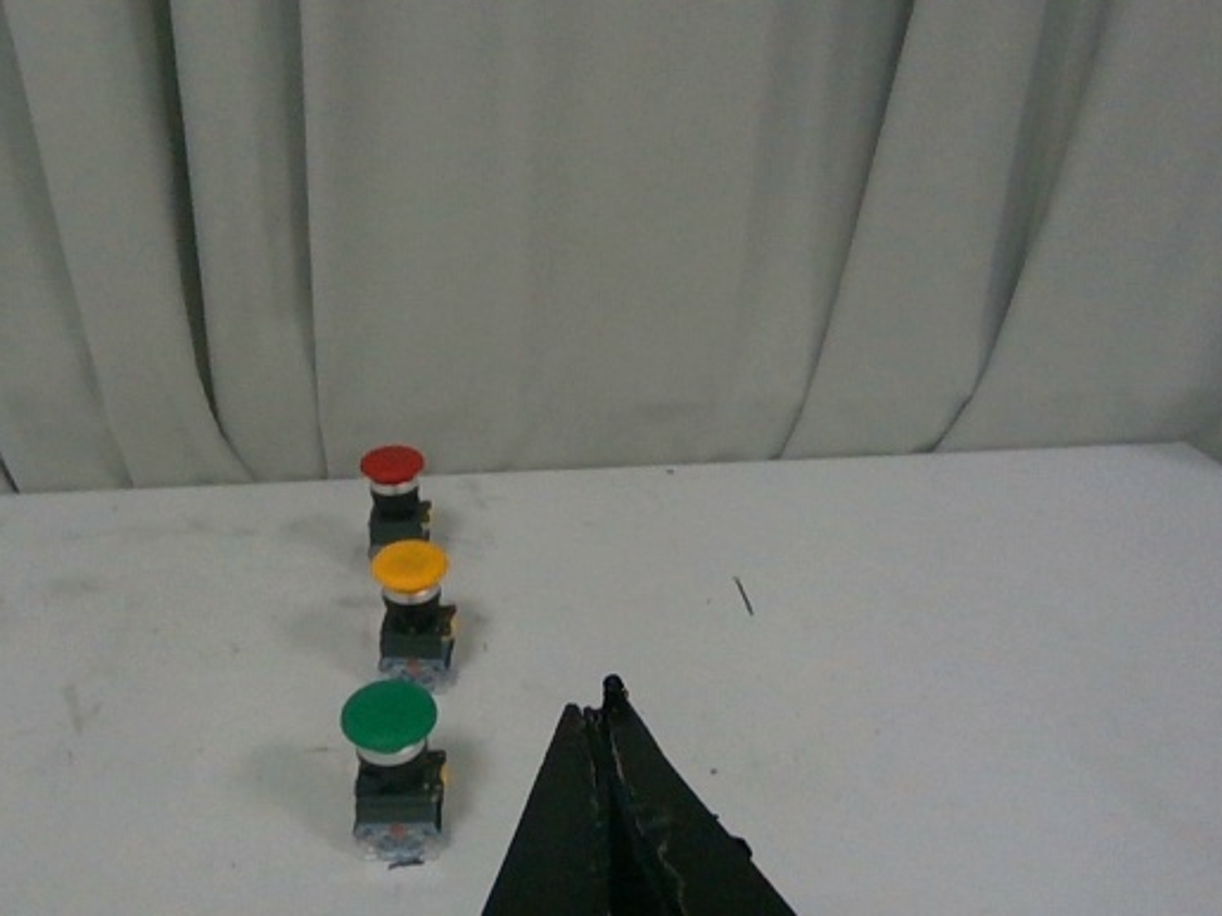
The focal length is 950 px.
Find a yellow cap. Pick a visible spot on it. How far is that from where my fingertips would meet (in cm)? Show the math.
Where the fingertips would meet: pixel (555, 722), depth ≈ 10.0 cm
Yellow cap: pixel (409, 568), depth ≈ 46.1 cm
Ahead = object depth - fingertip depth = 46.1 - 10.0 = 36.1 cm
Right of the fingertips ≈ -4.3 cm
Down from the fingertips ≈ 0.6 cm
Total distance = √(ahead² + right² + down²) = √(36.1² + (-4.3)² + 0.6²) = 36.4 cm
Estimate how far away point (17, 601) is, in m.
0.577
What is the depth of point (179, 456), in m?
0.671
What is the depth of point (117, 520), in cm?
65.3
